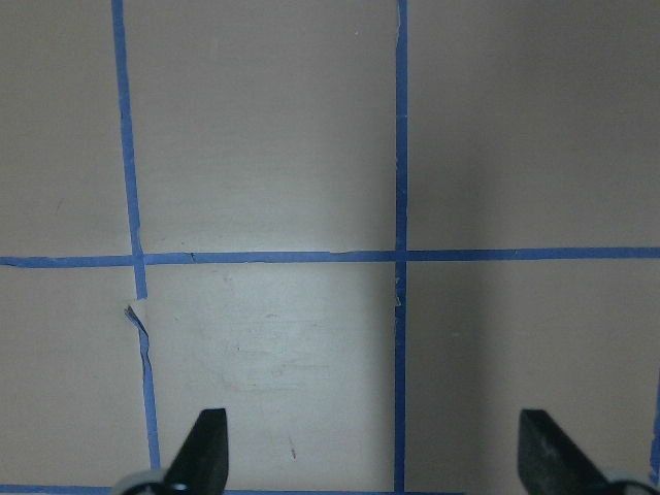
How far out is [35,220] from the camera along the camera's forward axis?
443 millimetres

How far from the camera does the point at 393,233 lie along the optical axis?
430mm

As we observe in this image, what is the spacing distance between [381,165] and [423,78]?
8.0 centimetres

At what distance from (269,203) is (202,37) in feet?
0.498

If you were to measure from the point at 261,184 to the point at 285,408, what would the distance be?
0.216 meters

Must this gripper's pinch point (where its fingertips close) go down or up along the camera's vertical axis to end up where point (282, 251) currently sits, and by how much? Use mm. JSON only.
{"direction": "up", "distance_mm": 56}

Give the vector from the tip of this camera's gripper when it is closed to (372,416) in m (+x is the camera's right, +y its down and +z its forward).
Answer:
(0.026, 0.103, 0.299)

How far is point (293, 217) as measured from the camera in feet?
1.415

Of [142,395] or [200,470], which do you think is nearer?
[200,470]

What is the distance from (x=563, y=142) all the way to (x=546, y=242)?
8.7 cm

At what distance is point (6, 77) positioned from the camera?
1.386ft

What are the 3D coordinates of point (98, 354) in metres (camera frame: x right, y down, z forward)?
(-0.226, 0.101, 0.461)

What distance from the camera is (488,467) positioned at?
462 mm

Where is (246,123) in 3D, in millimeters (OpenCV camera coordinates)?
(-75, -111, 419)

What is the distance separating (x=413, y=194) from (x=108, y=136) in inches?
10.87

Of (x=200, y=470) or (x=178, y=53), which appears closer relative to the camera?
(x=200, y=470)

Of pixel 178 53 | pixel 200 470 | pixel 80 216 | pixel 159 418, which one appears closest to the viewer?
pixel 200 470

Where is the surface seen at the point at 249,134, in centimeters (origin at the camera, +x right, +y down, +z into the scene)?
(-7.4, -10.1, 42.1)

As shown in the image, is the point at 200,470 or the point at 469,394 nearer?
the point at 200,470

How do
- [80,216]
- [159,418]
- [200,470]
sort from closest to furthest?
1. [200,470]
2. [80,216]
3. [159,418]

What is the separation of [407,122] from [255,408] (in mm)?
303

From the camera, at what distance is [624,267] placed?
0.425 metres

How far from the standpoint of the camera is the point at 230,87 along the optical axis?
0.415 m

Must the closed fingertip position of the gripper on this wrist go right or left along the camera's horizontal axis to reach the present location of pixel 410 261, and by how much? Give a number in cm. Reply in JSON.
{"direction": "right", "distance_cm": 5.8}

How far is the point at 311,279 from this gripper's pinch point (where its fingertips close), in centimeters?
28.3

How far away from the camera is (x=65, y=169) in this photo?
1.422 ft

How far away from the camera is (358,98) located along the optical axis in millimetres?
412
